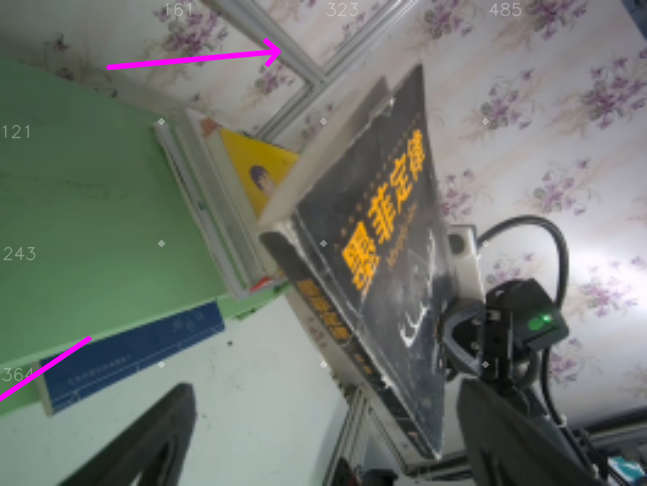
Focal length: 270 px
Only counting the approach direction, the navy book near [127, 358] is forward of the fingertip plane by 13.1cm.
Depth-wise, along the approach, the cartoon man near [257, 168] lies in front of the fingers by 22.6cm.
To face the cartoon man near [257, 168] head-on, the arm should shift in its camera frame up.
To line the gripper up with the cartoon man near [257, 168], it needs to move 7.7cm left.
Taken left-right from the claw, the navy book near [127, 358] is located 20.4cm left.
